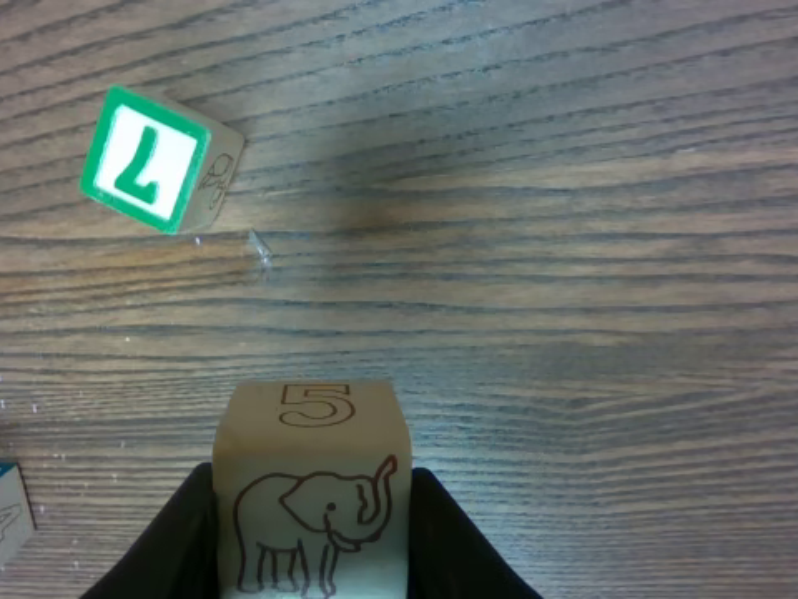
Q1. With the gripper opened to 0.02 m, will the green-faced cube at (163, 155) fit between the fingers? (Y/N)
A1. N

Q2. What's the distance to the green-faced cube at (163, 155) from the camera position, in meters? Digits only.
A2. 0.138

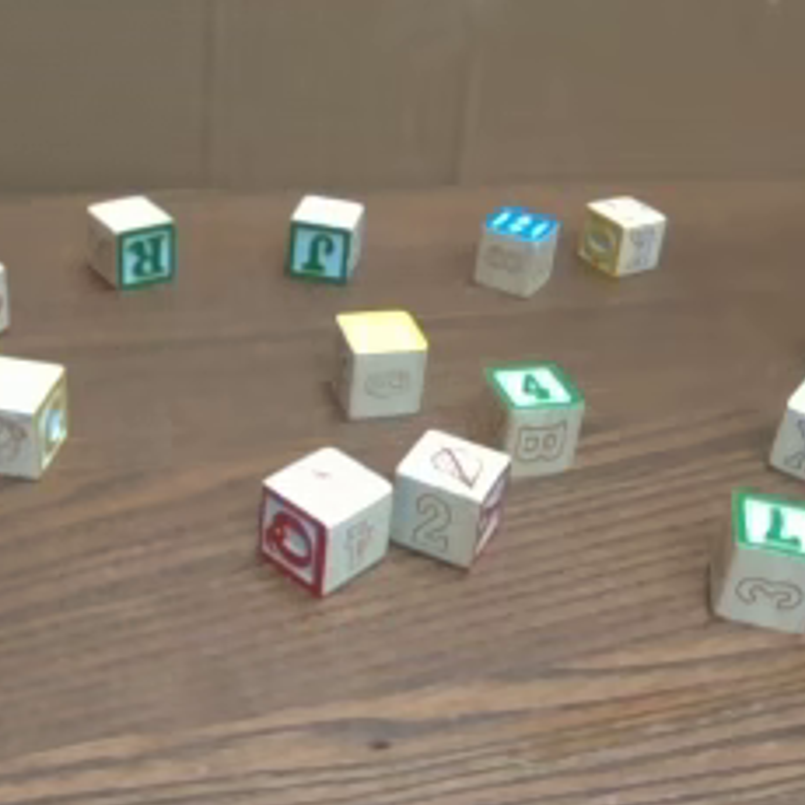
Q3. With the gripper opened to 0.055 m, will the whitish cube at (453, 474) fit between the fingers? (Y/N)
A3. Y

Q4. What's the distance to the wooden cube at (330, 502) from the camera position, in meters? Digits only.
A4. 0.351

